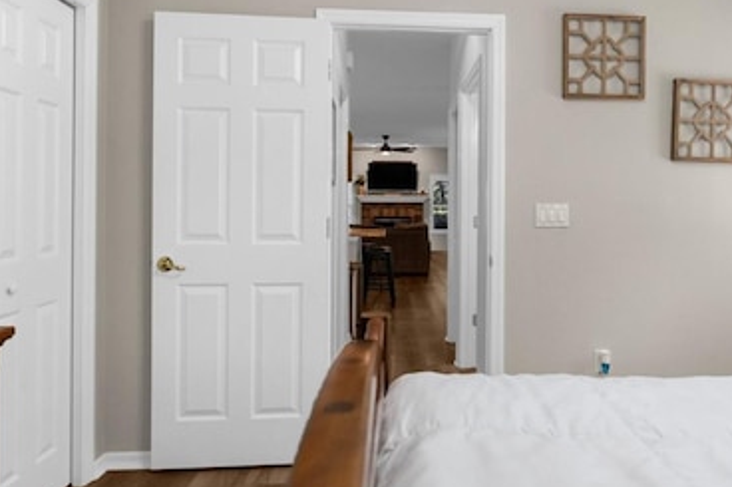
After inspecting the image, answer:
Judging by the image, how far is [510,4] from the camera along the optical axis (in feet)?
8.47

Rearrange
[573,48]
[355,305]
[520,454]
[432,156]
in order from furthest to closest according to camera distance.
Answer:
[432,156] → [355,305] → [573,48] → [520,454]

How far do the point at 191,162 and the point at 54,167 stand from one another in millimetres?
503

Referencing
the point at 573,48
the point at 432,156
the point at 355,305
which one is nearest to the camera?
the point at 573,48

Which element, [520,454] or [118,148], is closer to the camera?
[520,454]

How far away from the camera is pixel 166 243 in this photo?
8.68ft

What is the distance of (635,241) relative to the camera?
8.68 feet

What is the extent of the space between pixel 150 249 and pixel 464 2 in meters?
1.82

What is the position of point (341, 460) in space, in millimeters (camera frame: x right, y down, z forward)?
(-22, 229, 639)

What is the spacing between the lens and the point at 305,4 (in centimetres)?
262

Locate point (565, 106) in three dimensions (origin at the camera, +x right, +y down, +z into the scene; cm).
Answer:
(96, -66, 261)

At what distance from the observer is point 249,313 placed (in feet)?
8.72

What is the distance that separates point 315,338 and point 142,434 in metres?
0.88

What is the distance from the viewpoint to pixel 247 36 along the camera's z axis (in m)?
2.56

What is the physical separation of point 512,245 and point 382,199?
943 centimetres

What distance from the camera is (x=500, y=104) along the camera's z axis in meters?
2.62

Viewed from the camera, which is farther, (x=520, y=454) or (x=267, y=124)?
(x=267, y=124)

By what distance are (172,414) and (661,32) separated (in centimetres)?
286

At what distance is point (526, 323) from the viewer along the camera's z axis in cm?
269

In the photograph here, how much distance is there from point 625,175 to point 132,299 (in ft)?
7.72

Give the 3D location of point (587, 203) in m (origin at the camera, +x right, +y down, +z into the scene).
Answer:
(1.07, -0.19, 2.64)

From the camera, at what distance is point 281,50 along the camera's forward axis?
2.57 m
